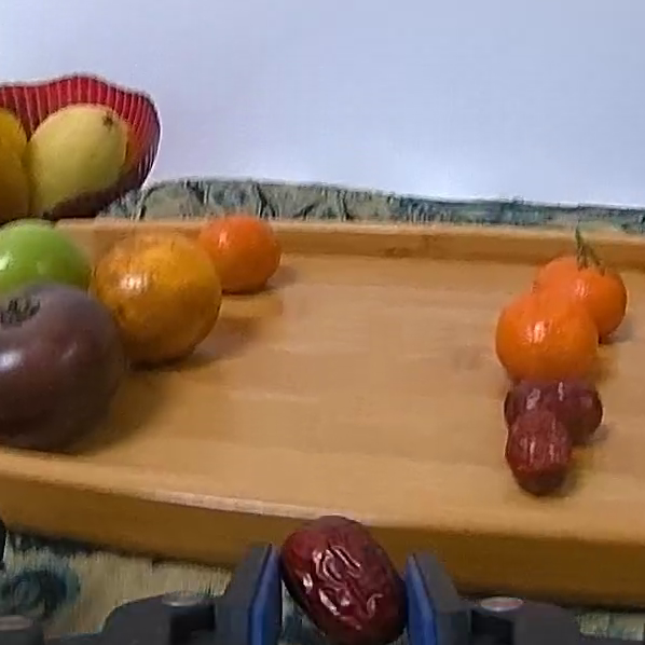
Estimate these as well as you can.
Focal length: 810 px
(1) Copying the photo's arrangement of the green apple at <21, 255> and the red date at <339, 571> onto a shelf, which side would the green apple at <21, 255> occupy, left or right?
Solution: left
(2) Would shifting the small orange at <243, 245> a little to the left in the picture bring it closer to the green apple at <21, 255> there?
Solution: yes
